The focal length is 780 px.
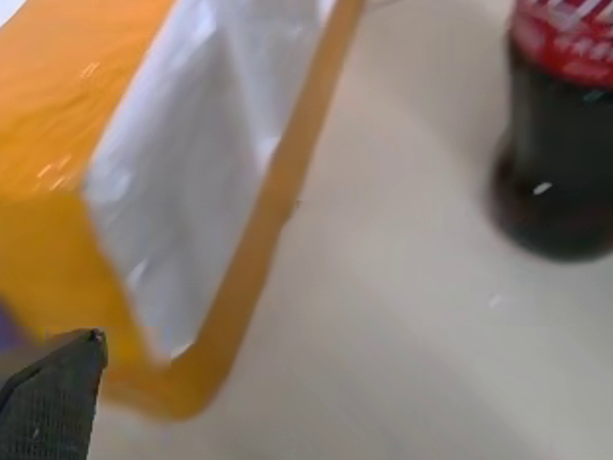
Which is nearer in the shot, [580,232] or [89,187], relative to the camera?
[89,187]

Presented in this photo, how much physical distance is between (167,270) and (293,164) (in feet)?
0.317

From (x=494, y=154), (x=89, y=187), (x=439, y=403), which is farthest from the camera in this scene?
(x=494, y=154)

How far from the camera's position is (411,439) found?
0.737ft

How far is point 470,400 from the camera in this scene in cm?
23.2

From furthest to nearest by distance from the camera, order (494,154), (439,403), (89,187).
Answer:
1. (494,154)
2. (439,403)
3. (89,187)

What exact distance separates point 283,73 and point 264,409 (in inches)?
4.39

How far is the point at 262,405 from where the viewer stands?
23.8 centimetres

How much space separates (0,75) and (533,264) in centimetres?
17.6

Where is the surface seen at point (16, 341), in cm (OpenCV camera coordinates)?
(-8.2, 3.2, 21.7)

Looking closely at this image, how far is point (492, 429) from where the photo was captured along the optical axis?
22.4 centimetres

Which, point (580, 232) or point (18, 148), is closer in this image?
point (18, 148)

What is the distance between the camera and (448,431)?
0.226 metres

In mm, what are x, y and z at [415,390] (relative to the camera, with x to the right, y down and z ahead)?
(33, 49, 236)

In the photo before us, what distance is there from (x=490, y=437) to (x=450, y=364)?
0.091 feet

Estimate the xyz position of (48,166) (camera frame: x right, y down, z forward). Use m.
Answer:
(-0.058, -0.014, 0.175)

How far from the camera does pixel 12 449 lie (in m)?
0.071

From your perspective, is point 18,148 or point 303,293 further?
point 303,293

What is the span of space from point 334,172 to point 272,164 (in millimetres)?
45

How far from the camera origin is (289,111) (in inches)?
10.86

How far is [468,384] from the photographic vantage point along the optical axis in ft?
0.775

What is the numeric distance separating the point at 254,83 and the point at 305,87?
0.053m

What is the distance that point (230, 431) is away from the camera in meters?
0.233
